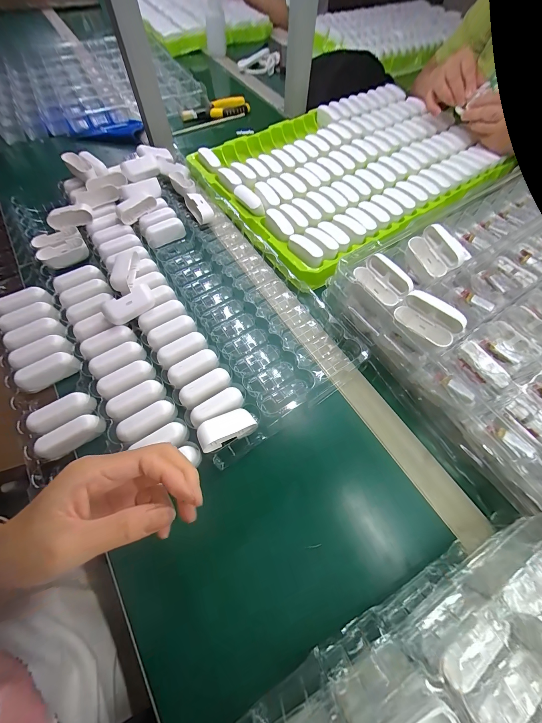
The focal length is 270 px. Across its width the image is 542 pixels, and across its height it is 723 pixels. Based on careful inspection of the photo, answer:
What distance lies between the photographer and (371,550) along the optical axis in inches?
10.87

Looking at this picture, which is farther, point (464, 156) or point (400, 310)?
point (464, 156)

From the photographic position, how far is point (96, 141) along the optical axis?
1.957 ft

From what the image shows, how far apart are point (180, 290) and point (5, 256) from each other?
294 millimetres

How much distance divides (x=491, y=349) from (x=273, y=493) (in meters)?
0.310

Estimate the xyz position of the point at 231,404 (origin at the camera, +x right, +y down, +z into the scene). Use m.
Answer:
(-0.045, 0.049, 0.310)

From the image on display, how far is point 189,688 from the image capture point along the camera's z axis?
232 millimetres

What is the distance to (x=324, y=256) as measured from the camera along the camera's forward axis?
412 millimetres

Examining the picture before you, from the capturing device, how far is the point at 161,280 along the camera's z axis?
0.391 m

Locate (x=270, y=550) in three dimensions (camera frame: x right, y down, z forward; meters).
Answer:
(-0.001, 0.199, 0.287)

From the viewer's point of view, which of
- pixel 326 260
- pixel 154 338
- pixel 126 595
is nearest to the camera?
pixel 126 595

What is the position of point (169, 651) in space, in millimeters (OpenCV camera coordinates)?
(-91, 260, 244)

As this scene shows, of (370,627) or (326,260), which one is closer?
(370,627)

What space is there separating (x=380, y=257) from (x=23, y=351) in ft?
1.460

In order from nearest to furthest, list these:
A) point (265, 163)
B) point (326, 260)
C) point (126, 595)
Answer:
1. point (126, 595)
2. point (326, 260)
3. point (265, 163)

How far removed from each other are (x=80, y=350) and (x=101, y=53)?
895 millimetres

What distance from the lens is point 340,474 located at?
31.5cm

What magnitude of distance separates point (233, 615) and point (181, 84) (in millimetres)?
1026

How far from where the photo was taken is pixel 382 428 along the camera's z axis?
331 millimetres

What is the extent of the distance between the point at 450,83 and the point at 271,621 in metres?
0.867

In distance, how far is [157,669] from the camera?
23.7cm

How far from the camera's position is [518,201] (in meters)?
0.453

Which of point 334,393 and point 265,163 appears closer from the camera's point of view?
point 334,393
